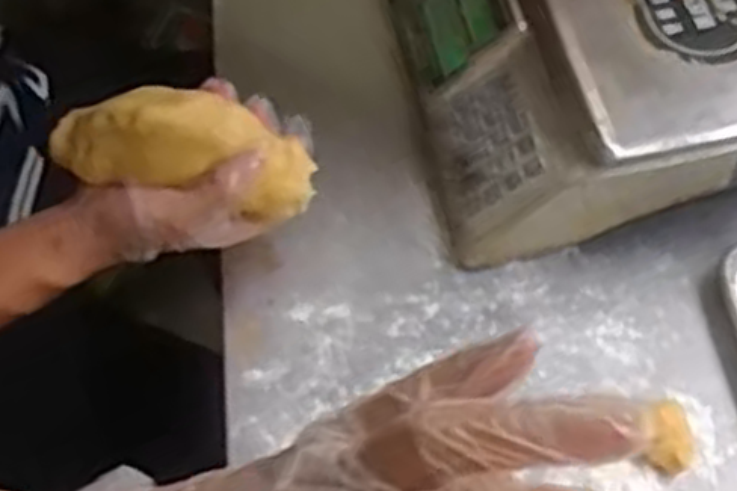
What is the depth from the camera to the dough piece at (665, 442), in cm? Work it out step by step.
Edges: (668, 398), (668, 476)
True size parallel to the image plane ~ 5.4 cm
Apparent size = 476 - 398 = 78 px
Focal length ~ 1090 px
Distance = focal length * true size / apparent size = 1090 * 5.4 / 78 = 75.5 cm
